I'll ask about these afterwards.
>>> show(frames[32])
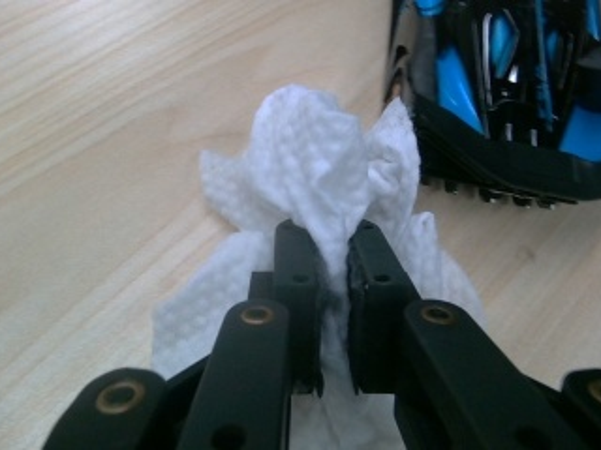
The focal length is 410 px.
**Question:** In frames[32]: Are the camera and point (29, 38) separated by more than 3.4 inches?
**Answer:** yes

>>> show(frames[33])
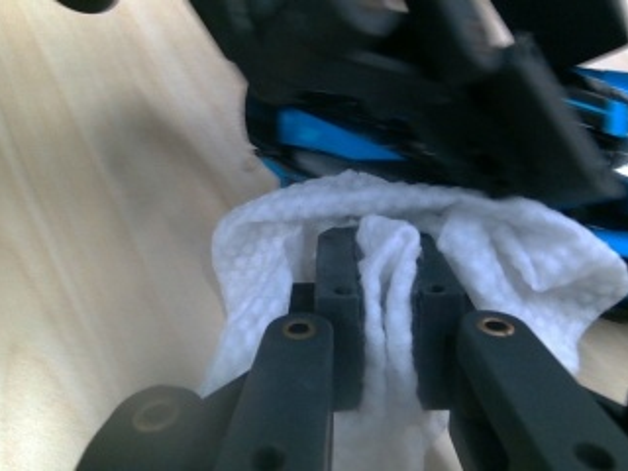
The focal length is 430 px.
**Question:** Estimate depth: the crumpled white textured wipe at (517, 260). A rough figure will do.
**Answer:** 3 inches or so.

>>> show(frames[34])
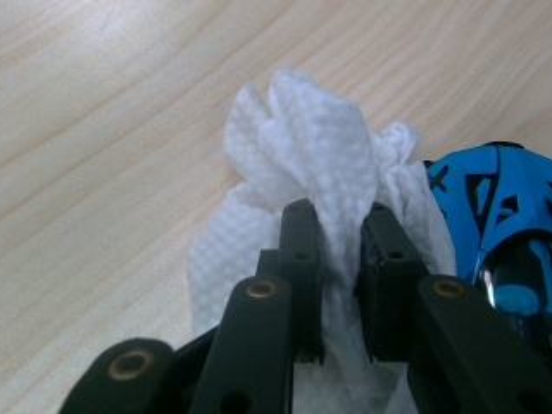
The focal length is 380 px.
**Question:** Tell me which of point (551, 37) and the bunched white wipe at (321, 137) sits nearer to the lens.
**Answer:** Going with the bunched white wipe at (321, 137).

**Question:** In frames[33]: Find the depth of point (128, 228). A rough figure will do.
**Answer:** Point (128, 228) sits about 5 inches away.

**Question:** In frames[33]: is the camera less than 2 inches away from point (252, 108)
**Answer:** no

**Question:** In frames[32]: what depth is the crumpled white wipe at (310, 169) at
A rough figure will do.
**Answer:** Roughly 3 inches from the viewpoint.

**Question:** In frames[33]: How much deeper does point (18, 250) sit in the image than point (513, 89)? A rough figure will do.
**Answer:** Point (18, 250) is farther by 3 inches.

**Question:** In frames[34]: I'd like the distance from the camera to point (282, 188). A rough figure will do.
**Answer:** It's roughly 4 inches from the lens.

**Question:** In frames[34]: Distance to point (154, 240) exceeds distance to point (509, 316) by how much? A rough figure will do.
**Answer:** Something like 1 inch.

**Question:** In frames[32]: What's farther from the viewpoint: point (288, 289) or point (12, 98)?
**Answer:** Point (12, 98), it's more distant.

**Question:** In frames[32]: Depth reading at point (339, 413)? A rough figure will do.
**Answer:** About 3 inches from the camera.

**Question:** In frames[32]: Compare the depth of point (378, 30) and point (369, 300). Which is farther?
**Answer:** The more distant is point (378, 30).

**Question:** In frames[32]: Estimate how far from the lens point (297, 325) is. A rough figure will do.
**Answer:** Maybe 3 inches.

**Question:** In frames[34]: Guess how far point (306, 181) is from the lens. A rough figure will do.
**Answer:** It's about 4 inches away.

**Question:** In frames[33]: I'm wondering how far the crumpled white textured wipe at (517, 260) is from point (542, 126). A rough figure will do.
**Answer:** approx 1 inch

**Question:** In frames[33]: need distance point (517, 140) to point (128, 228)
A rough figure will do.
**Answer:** That's roughly 4 inches.

